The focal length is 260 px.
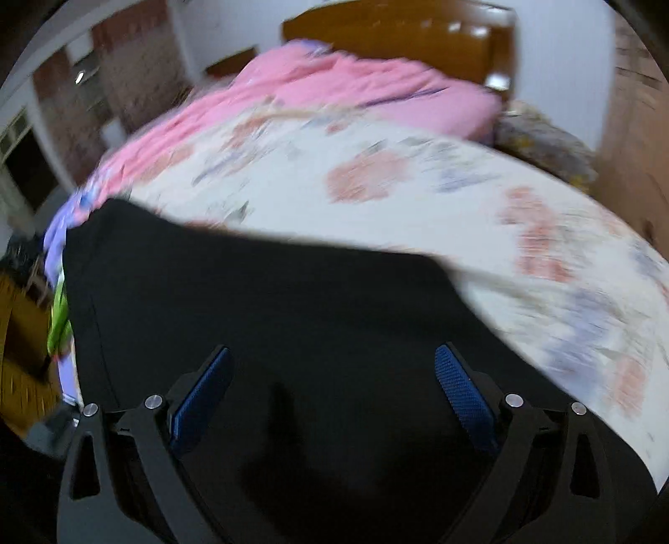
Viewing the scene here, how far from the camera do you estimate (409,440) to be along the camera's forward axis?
10.5 centimetres

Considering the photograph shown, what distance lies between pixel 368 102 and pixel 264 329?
32.44 inches

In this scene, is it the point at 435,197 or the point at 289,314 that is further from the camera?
the point at 435,197

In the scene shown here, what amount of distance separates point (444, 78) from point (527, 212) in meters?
1.153

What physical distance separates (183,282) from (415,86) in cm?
107.7

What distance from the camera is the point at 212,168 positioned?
0.388m

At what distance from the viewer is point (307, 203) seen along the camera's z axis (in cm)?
26.4

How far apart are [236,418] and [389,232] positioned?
0.186m

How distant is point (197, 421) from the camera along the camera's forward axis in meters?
0.068

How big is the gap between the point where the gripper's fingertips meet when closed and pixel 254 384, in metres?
0.055

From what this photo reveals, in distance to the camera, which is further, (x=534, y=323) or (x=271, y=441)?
(x=534, y=323)

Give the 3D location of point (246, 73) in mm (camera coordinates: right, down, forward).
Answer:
(-563, -1288, 1170)

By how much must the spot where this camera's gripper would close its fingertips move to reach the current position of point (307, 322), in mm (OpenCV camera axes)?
(-19, -10, 30)

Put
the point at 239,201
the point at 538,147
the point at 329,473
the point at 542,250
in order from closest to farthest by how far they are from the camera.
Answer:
the point at 329,473, the point at 542,250, the point at 239,201, the point at 538,147

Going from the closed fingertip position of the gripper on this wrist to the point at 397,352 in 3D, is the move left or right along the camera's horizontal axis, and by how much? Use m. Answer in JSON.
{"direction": "right", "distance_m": 0.033}

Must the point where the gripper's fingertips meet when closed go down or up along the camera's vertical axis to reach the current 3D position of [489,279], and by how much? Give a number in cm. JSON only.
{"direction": "up", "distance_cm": 3.6}

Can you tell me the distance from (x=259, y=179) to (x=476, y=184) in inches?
10.66

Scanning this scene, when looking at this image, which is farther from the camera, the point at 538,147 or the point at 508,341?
the point at 538,147

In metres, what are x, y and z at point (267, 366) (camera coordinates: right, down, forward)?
(-0.041, 0.052, 0.143)

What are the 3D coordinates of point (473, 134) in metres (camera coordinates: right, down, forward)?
(0.477, -0.504, 0.704)

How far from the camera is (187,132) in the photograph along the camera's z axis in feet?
2.406

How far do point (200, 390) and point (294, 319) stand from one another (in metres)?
0.091

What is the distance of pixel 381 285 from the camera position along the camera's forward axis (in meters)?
0.163

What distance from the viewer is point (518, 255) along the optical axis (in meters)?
0.183

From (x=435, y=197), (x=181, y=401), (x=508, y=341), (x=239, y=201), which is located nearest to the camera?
(x=181, y=401)

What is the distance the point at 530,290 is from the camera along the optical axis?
16.3cm

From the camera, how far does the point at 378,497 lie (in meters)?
0.087
